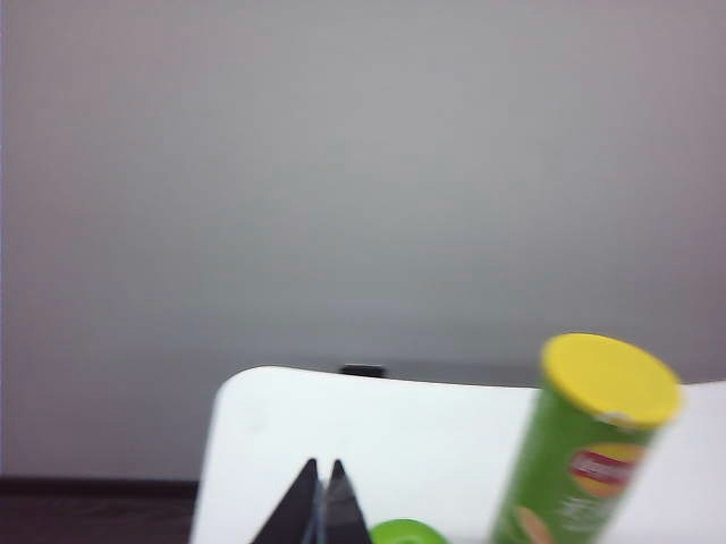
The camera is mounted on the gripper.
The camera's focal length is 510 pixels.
In the actual world, pixel (x=51, y=41) is how far from pixel (x=22, y=113)? Round it.
Going straight from pixel (x=51, y=41) to pixel (x=22, y=113) covers 11cm.
If I'm looking through this camera, how far away is pixel (x=419, y=209)? Round it.
The depth at pixel (x=419, y=209) is 83cm.
Is pixel (x=675, y=275) further back in the scene than pixel (x=51, y=41)? (Y/N)
Y
